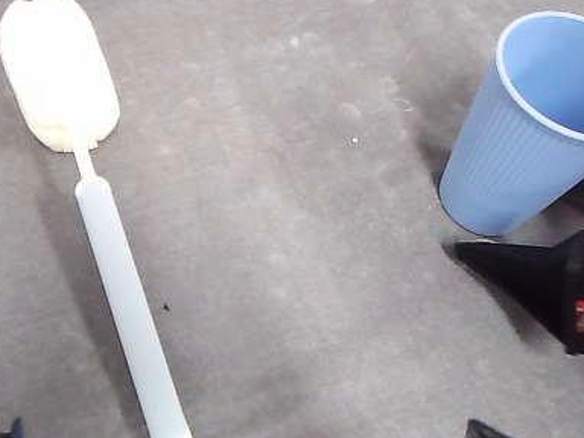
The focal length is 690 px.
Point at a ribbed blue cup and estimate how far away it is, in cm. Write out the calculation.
Pixel: (569, 92)
Opposite edges: (492, 65), (578, 178)
Apparent size = √((578 − 492)² + (178 − 65)²) = 142 px
Physical size ≈ 7.1 cm
Distance from the camera = focal length × physical size ÷ apparent size = 690 × 7.1 ÷ 142 = 34.5 cm
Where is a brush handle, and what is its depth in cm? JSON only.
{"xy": [166, 423], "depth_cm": 33.9}
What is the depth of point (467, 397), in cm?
37.3
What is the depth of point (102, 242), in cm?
36.4
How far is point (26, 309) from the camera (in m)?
0.364
